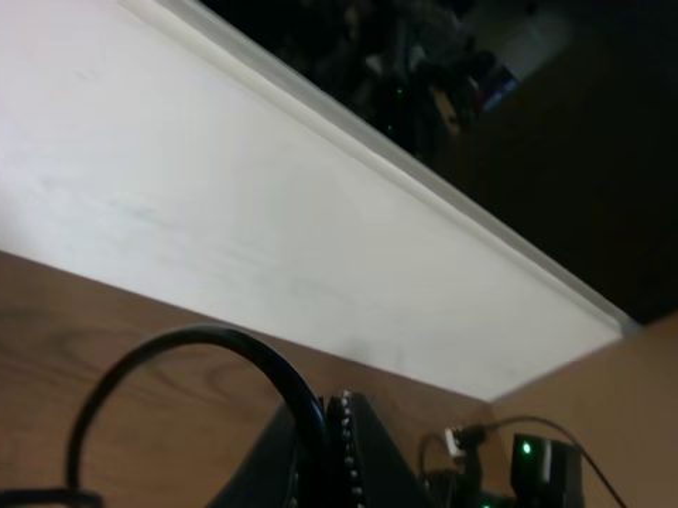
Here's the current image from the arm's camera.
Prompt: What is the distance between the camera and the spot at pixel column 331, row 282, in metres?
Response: About 0.700 metres

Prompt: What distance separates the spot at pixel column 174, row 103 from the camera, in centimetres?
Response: About 44.2 centimetres

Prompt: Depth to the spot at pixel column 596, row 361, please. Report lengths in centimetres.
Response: About 103.2 centimetres

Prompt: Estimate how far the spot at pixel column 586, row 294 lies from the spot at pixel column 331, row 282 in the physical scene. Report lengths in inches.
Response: About 21.3 inches

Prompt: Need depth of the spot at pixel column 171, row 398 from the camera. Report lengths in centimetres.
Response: About 58.8 centimetres

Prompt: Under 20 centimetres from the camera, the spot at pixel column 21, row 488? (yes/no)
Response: No

